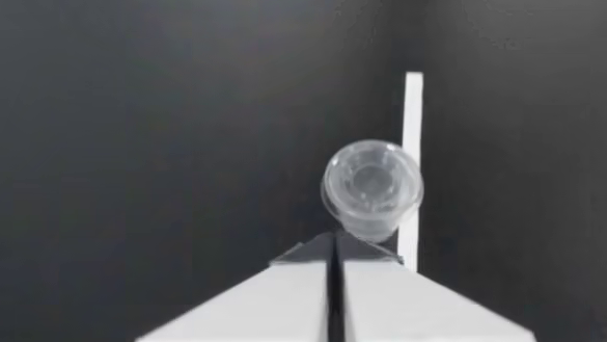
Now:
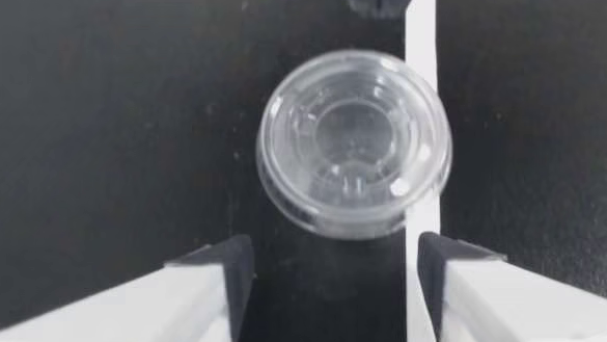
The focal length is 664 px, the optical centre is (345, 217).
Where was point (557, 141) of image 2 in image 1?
[484, 195]
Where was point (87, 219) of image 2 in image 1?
[226, 222]
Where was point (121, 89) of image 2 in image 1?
[247, 157]
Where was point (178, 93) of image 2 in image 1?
[278, 160]
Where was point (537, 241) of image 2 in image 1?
[470, 244]
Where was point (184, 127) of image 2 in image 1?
[281, 178]
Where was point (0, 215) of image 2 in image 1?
[179, 217]
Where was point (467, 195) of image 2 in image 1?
[433, 219]
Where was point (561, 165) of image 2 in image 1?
[485, 207]
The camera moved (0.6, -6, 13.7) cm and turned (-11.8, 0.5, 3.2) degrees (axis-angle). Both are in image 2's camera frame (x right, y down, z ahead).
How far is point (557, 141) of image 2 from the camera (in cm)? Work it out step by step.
Match in image 1: (484, 195)
Lens distortion: small
Corrected for the turn = (484, 195) rotated by (11.8, -0.5, -3.2) degrees = (477, 47)
Parallax in y = 47 - 141 = -94 px
Pixels from centre = 47 - 217 = -170 px
Depth = (focal length * move down - pixels from centre * move ahead) / parallax = (664 * (-6) - (-170) * 13.7) / (-94) = (-3984 - (-2329)) / (-94) = -1655 / (-94) = 17.6 cm
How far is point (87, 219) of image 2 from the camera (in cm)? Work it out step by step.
Match in image 1: (226, 222)
Lens distortion: small
Corrected for the turn = (226, 222) rotated by (11.8, -0.5, -3.2) degrees = (214, 90)
Parallax in y = 90 - 219 = -129 px
Pixels from centre = 90 - 217 = -127 px
Depth = (focal length * move down - pixels from centre * move ahead) / parallax = (664 * (-6) - (-127) * 13.7) / (-129) = (-3984 - (-1739.9)) / (-129) = -2244.1 / (-129) = 17.4 cm
